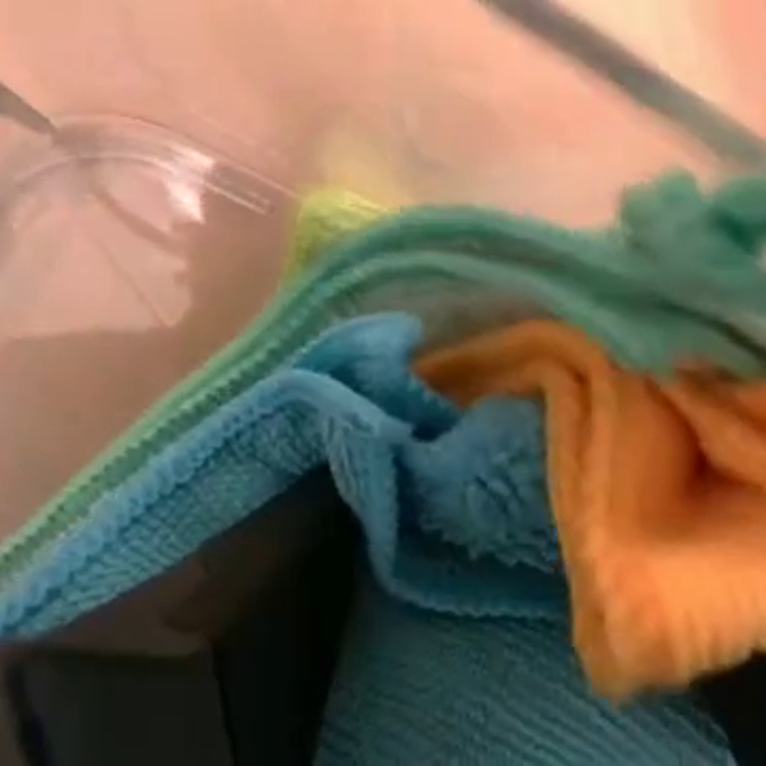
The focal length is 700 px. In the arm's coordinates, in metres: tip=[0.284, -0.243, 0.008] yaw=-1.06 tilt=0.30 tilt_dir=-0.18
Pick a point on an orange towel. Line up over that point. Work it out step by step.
Orange towel: at (756, 498)
Spot straight below the gripper: (523, 502)
Error right in the image ≈ 0.015 m
Error up in the image ≈ 0.011 m
Image right, in the arm's axes = (cos(yaw), sin(yaw)) = (cos(-1.06), sin(-1.06)) = (0.489, -0.872)
Image up, in the arm's axes = (-sin(yaw), cos(yaw)) = (0.872, 0.489)
Move = error right × image right + error up × image up = 0.015 × (0.489, -0.872) + 0.011 × (0.872, 0.489) = (0.017, -0.008) m
Target = tip + move = (0.284, -0.243) + (0.017, -0.008) = (0.301, -0.251) m
Length of the move = √(0.017² + (-0.008)²) = 0.019 m
Already lined up (within 0.02 m)? 0.019 < 0.02, so yes
